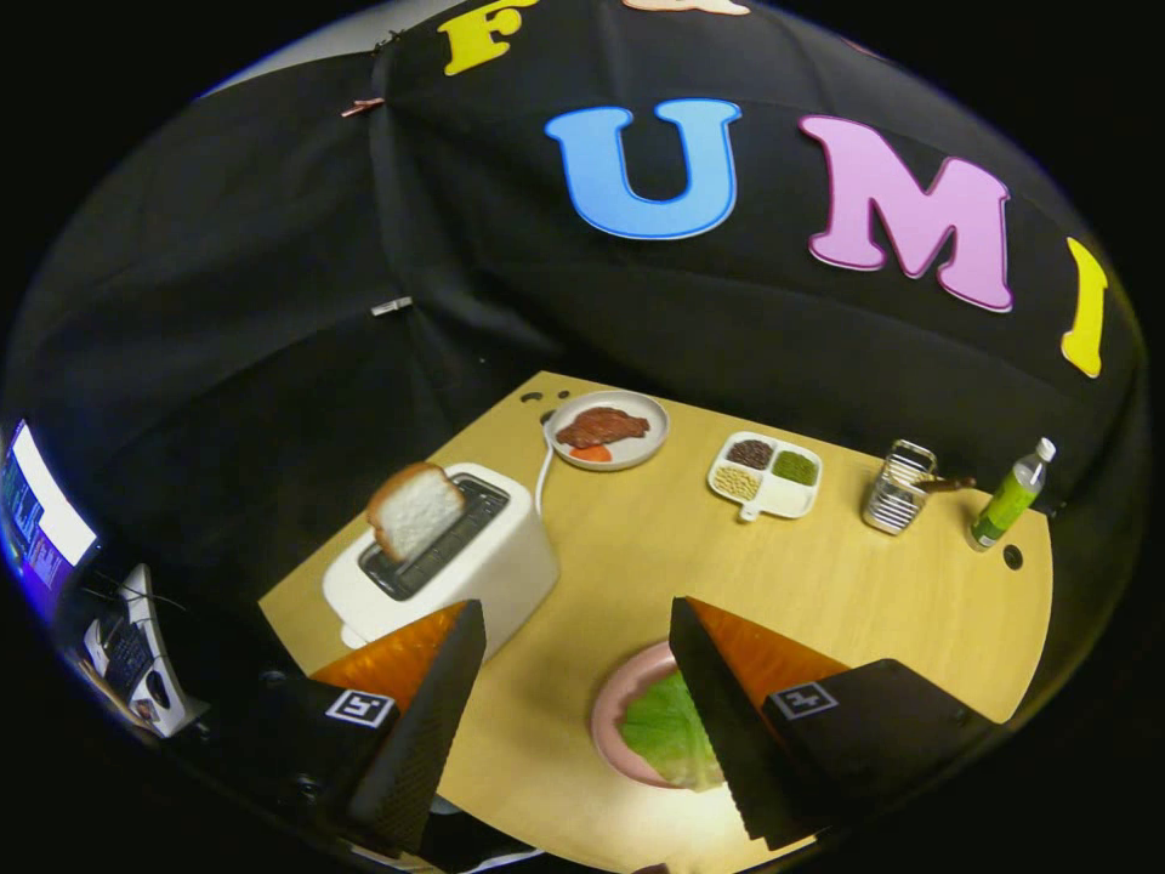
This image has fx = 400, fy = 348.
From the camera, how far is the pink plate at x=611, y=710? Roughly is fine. Estimated at 30 centimetres.
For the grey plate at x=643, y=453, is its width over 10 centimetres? Yes
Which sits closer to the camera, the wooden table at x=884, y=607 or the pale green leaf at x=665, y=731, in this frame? I'd say the pale green leaf.
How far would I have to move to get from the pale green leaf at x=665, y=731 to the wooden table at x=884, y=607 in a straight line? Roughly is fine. 30 centimetres
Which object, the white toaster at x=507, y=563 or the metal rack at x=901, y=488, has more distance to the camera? The metal rack is further away.
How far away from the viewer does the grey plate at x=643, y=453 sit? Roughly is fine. Depth: 58 centimetres.
